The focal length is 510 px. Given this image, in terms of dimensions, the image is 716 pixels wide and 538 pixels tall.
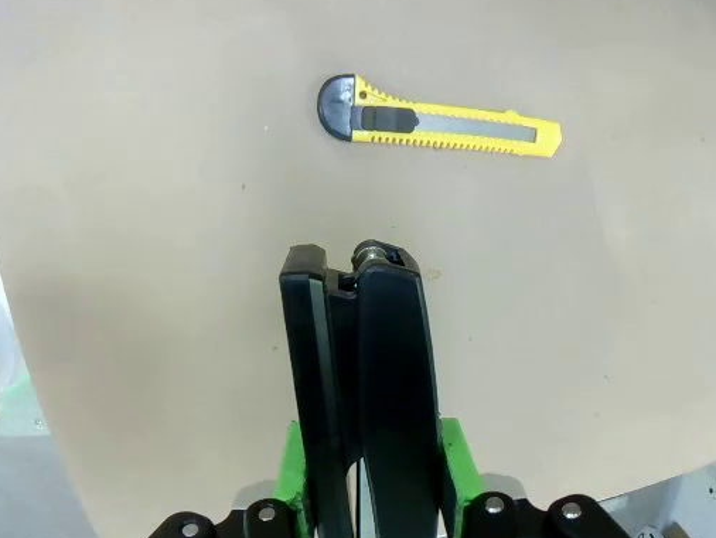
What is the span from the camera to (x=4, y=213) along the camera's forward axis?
27.6 cm

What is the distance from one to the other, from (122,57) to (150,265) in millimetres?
128

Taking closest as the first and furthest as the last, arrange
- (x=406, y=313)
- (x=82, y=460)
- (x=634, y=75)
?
(x=406, y=313), (x=634, y=75), (x=82, y=460)

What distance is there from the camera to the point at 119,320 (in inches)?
11.93

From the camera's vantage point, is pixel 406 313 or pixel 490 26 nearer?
pixel 406 313

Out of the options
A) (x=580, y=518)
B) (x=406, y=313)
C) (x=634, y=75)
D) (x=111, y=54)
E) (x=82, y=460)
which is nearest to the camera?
(x=580, y=518)

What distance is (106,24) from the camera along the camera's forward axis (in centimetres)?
25.6

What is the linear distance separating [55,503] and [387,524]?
4.925 feet

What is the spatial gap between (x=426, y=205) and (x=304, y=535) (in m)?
0.225

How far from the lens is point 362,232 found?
304 millimetres

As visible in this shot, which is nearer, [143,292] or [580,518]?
[580,518]

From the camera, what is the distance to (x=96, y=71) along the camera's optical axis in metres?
0.263

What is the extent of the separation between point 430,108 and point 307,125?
7.1 centimetres

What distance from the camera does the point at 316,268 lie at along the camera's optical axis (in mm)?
117

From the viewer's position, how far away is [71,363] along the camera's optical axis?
30.7cm

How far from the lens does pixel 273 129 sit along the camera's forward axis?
0.283 metres

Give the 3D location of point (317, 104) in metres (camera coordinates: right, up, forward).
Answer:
(-0.022, 0.092, 0.275)

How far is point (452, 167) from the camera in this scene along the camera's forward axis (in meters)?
0.299

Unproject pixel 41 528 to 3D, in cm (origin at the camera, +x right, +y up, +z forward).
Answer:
(-97.3, -77.5, 120.5)

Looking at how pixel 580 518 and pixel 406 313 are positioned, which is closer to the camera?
pixel 580 518

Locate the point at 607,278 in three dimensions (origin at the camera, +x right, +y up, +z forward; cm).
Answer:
(17.4, -0.4, 32.7)

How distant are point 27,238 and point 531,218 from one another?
324 millimetres

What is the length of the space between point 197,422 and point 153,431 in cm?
3.4
